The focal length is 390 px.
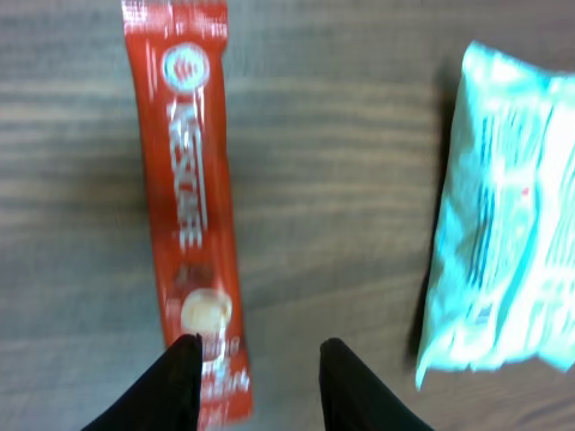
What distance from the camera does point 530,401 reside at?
0.667 ft

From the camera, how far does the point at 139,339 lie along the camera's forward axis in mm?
142

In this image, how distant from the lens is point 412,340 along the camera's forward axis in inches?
6.97

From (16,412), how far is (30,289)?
4.7 centimetres

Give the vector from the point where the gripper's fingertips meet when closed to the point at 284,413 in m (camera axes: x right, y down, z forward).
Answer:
(0.005, 0.050, 0.070)

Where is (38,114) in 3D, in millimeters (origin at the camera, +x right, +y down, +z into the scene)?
(-81, -33, 121)

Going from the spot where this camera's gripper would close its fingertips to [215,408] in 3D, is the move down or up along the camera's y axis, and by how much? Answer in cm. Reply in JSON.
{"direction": "down", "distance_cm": 4.2}

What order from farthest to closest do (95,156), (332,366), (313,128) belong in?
(313,128)
(95,156)
(332,366)

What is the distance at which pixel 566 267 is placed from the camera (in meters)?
0.16

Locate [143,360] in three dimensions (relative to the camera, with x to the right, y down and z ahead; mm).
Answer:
(-55, 55, 143)

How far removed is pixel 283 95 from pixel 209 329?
91mm

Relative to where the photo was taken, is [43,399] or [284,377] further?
[284,377]

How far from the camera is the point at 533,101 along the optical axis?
141 mm

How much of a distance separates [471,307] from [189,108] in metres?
0.13

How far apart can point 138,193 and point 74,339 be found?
0.06 meters

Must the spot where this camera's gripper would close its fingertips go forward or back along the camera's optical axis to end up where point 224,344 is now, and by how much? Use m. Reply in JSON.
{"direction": "forward", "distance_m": 0.051}

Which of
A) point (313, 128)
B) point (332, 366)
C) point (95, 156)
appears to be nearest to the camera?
point (332, 366)

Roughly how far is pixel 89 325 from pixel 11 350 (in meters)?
0.03

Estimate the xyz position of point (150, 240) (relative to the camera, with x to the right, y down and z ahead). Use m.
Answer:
(-0.050, 0.009, 0.137)

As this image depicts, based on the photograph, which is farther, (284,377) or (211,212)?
(284,377)

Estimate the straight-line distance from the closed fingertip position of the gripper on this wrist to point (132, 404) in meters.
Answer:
0.04

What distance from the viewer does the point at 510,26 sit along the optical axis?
0.17 metres

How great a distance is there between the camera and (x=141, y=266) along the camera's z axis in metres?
0.14

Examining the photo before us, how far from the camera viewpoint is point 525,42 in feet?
0.55

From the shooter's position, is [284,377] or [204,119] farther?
[284,377]

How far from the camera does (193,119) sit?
0.13 metres

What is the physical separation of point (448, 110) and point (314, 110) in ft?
0.19
